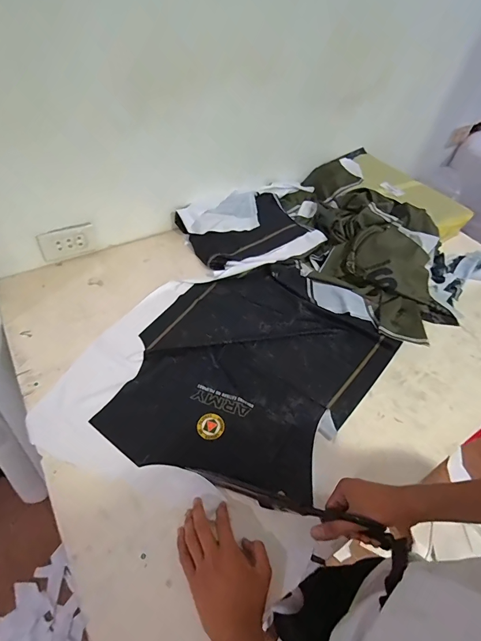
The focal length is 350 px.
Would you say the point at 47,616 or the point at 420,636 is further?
the point at 47,616

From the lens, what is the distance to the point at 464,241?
3.322ft

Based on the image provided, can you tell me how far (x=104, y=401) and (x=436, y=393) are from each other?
623mm

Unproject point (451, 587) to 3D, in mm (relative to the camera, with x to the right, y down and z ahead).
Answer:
(173, 218, 288)

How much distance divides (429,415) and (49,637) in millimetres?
1215

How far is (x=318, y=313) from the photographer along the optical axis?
0.792 metres

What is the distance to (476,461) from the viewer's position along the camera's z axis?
1.473 metres

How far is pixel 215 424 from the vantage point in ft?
1.997

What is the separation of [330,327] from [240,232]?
351 millimetres

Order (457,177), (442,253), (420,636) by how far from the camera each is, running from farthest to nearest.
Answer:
(457,177)
(442,253)
(420,636)

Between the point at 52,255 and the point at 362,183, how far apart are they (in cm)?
88.0

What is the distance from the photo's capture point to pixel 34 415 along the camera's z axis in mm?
589

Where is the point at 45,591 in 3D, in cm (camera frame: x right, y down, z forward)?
(-60.1, 83.5, 108.7)

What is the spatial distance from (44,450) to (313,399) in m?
0.456

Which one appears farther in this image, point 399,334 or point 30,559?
point 30,559

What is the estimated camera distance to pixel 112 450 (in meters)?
0.566

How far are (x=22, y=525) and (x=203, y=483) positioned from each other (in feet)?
3.330

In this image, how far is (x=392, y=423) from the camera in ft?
2.074

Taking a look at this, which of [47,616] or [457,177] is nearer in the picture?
[47,616]

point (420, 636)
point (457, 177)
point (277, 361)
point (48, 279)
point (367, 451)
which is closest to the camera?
point (420, 636)

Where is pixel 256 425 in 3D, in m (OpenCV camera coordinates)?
(0.028, 0.183, 0.613)

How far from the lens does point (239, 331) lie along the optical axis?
745 mm

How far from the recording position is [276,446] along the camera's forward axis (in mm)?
589
